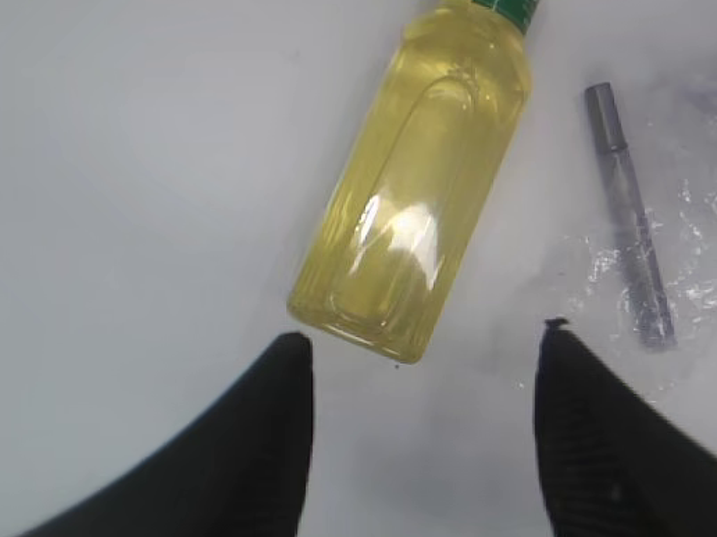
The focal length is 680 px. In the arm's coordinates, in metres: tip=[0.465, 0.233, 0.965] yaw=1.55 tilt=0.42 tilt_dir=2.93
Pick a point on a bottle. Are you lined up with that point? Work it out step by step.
Bottle: pixel (381, 264)
Where the gripper would land: (385, 299)
Offset right in the image ≈ -0.001 m
Offset up in the image ≈ 0.013 m
Image right, in the arm's axes = (cos(yaw), sin(yaw)) = (cos(1.55), sin(1.55)) = (0.021, 1.000)
Image up, in the arm's axes = (-sin(yaw), cos(yaw)) = (-1.000, 0.021)
Move = offset right × image right + offset up × image up = -0.001 × (0.021, 1.000) + 0.013 × (-1.000, 0.021) = (-0.013, -0.001) m
Target = tip + move = (0.465, 0.233) + (-0.013, -0.001) = (0.452, 0.232) m
Distance to move = √((-0.013)² + (-0.001)²) = 0.013 m
Lined up (within 0.02 m)? 0.013 < 0.02, so yes
